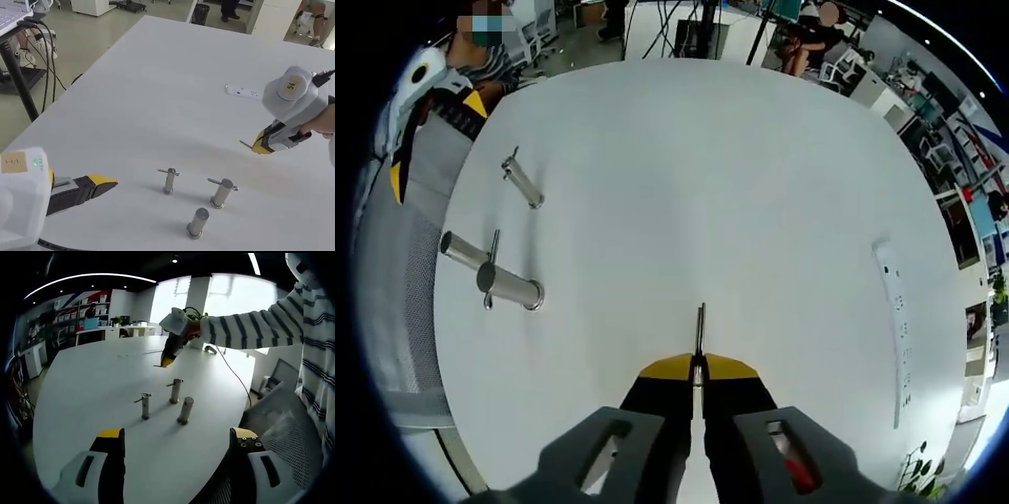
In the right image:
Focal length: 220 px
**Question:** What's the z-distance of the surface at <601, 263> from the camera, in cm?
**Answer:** Maybe 17.2 cm.

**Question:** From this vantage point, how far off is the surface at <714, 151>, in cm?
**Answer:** 22.6 cm, roughly.

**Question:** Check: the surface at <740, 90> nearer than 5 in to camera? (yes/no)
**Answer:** No

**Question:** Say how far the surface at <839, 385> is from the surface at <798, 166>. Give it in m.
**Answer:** Close to 0.259 m.

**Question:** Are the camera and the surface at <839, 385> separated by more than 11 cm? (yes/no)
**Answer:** Yes

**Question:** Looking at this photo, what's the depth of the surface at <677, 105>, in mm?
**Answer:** It's 250 mm away.

